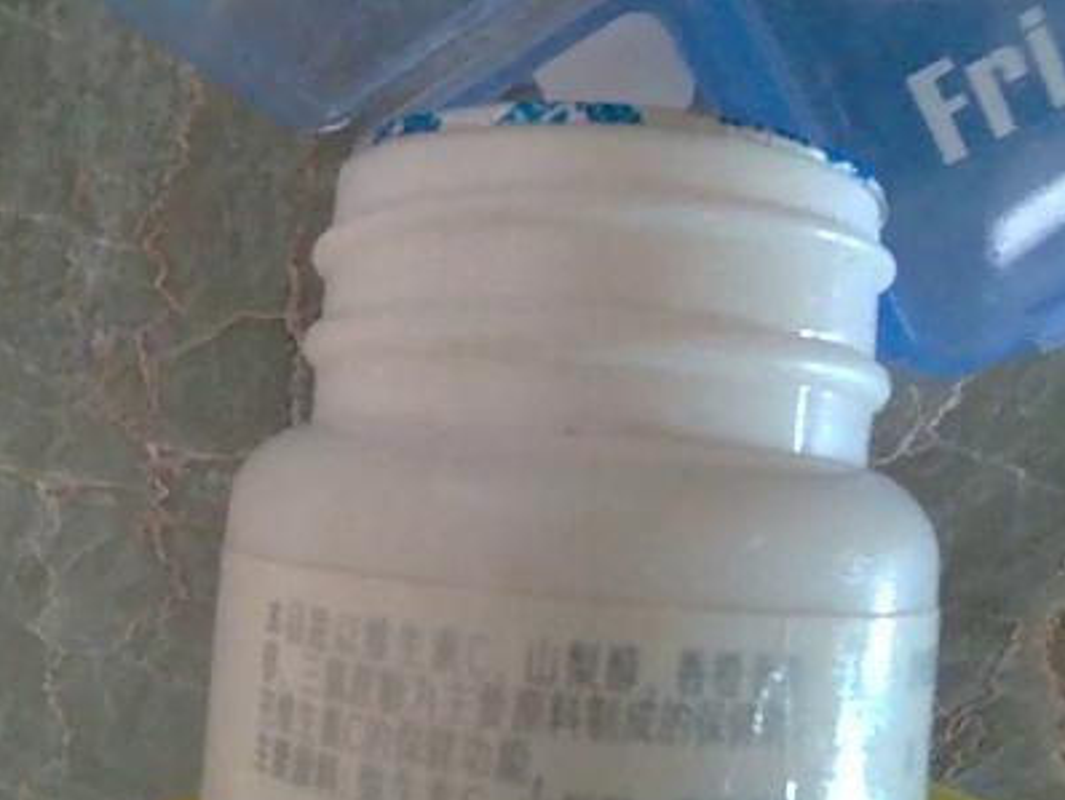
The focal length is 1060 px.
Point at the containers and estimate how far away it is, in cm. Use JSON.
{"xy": [1015, 81], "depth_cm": 6.8}
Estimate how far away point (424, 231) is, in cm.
6.3
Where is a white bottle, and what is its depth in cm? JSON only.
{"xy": [587, 640], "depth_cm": 5.6}
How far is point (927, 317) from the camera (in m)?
0.079
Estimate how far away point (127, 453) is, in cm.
12.8
